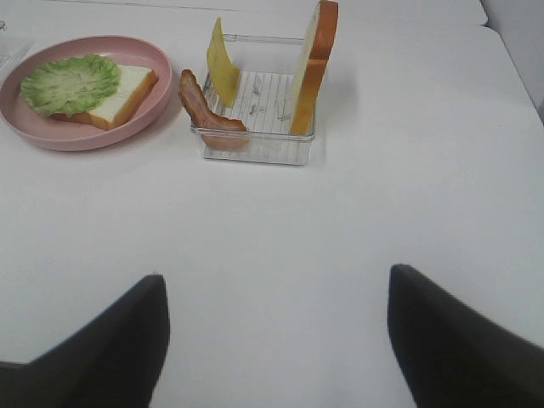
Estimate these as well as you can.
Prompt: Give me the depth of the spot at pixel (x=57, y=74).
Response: 0.530 metres

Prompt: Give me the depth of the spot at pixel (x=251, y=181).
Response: 0.457 metres

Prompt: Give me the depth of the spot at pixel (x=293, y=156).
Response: 0.463 metres

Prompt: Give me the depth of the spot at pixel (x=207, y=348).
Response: 0.343 metres

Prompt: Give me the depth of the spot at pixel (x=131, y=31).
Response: 0.647 metres

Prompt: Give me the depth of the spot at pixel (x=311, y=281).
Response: 0.381 metres

